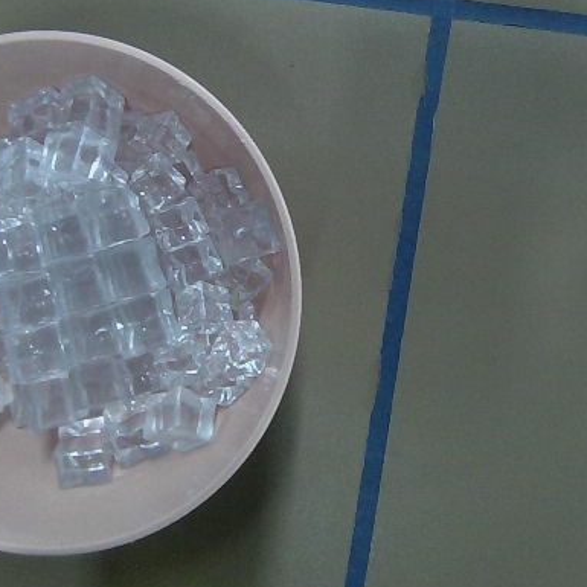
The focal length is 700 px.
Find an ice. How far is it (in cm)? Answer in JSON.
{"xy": [83, 453], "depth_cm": 31.9}
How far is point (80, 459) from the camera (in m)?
0.32
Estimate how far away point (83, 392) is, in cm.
31.5
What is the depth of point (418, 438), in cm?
35.8
